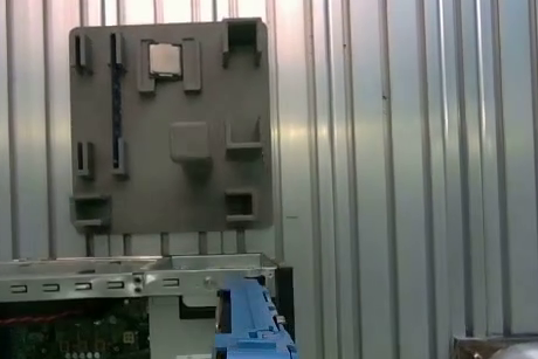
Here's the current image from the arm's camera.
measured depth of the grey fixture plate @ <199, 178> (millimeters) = 480
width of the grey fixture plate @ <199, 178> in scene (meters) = 0.205
